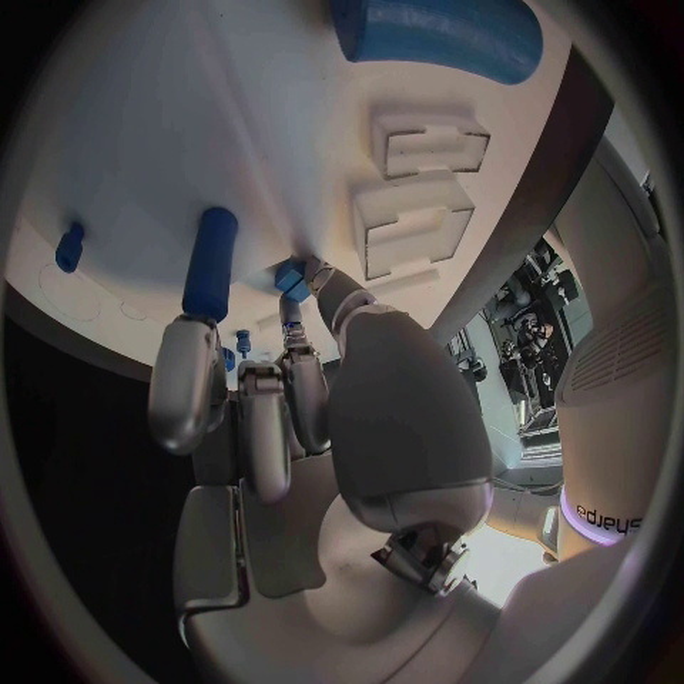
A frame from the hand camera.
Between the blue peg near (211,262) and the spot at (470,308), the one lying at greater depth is the spot at (470,308).
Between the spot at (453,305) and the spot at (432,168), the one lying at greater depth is the spot at (453,305).
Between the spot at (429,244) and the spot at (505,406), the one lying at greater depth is the spot at (505,406).
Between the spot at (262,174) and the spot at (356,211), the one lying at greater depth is the spot at (356,211).
